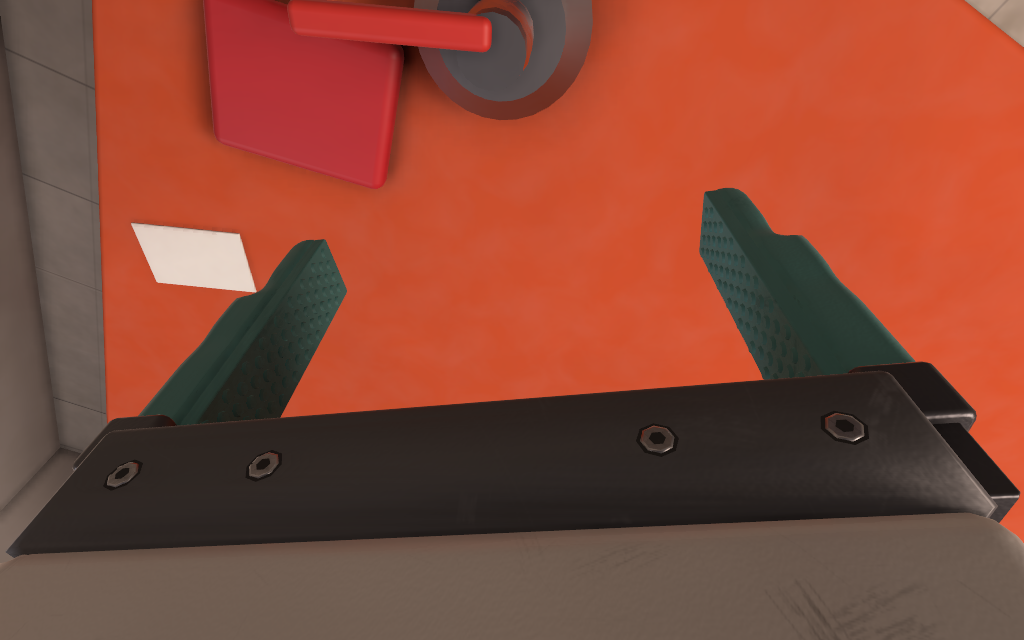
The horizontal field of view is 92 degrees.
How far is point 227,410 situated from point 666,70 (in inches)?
12.64

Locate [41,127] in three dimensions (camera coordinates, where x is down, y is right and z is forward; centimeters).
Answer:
(-43.0, -105.1, 111.4)

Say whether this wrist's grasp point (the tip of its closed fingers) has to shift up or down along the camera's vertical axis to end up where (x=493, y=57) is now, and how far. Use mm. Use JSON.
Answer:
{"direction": "up", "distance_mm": 96}

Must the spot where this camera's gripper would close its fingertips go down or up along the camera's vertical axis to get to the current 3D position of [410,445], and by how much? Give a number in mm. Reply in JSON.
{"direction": "down", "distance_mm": 39}

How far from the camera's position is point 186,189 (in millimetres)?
391

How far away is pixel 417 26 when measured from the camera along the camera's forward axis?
217mm

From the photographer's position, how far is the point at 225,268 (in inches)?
17.09

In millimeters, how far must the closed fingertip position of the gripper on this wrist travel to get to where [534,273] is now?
271

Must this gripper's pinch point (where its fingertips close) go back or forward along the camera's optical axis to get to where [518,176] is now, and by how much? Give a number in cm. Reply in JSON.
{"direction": "forward", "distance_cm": 21.7}

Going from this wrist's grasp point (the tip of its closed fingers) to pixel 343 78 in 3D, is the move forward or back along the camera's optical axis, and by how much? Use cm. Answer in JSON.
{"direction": "forward", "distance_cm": 16.3}

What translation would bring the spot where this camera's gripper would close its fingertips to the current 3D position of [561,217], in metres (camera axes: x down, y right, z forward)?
(-0.057, 0.039, 0.236)

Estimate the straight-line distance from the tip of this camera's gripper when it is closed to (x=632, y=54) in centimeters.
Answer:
23.1

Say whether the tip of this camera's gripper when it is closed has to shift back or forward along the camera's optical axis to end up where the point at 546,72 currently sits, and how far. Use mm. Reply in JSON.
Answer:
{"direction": "forward", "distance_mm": 127}

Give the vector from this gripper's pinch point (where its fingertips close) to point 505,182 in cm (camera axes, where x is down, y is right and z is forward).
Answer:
(-8.0, -0.5, 22.1)

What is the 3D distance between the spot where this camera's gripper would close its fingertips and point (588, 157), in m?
0.23

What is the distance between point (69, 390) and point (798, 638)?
7.352 feet

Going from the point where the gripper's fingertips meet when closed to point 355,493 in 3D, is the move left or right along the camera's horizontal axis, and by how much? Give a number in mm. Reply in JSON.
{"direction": "left", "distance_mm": 18}

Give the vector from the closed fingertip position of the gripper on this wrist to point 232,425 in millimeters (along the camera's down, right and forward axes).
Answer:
(38, -40, -79)

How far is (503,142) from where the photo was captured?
35.3 centimetres

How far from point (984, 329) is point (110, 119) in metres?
0.72
